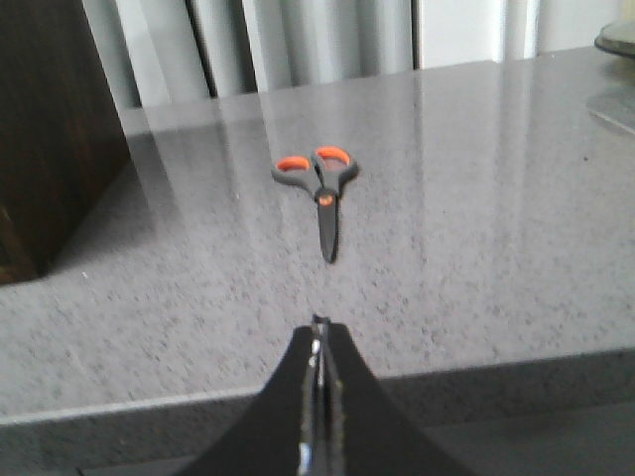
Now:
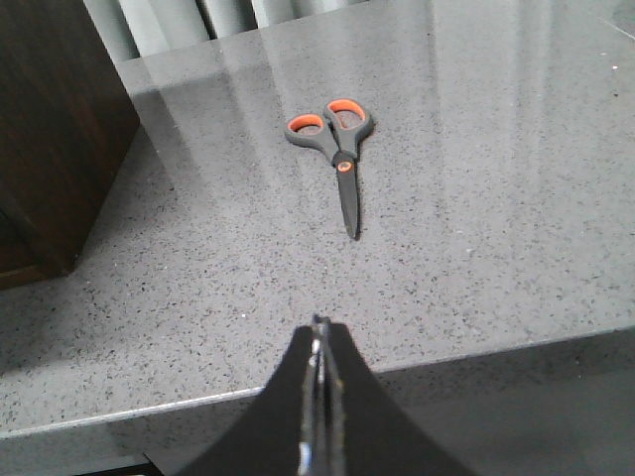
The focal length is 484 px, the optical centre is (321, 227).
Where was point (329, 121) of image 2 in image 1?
[316, 163]
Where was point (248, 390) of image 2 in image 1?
[206, 396]
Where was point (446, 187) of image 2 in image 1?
[423, 224]
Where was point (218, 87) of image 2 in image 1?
[212, 134]
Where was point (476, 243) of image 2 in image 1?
[449, 271]
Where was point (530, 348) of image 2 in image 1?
[497, 367]
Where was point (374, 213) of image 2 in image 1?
[351, 242]
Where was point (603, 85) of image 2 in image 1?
[574, 150]
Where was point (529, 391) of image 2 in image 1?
[496, 419]
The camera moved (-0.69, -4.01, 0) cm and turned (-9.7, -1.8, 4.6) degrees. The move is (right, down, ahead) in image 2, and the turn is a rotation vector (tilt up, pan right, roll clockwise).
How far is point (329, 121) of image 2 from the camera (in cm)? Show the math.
Same point in image 1: (316, 163)
Lens distortion: small
Corrected for the turn = (316, 163) rotated by (9.7, 1.8, -4.6) degrees = (323, 77)
Disparity in y = 77 - 121 = -44 px
Pixels from centre = 77 - 227 = -150 px
Depth = (focal length × move down - pixels from centre × move ahead) / disparity = (484 × (-4.01) - (-150) × 0) / (-44) = (-1940.84 - 0) / (-44) = -1940.84 / (-44) = 44.1 cm
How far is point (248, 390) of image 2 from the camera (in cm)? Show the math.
Same point in image 1: (206, 396)
Lens distortion: small
Corrected for the turn = (206, 396) rotated by (9.7, 1.8, -4.6) degrees = (237, 315)
Disparity in y = 315 - 390 = -75 px
Pixels from centre = 315 - 227 = 88 px
Depth = (focal length × move down - pixels from centre × move ahead) / disparity = (484 × (-4.01) - 88 × 0) / (-75) = (-1940.84 - 0) / (-75) = -1940.84 / (-75) = 25.9 cm
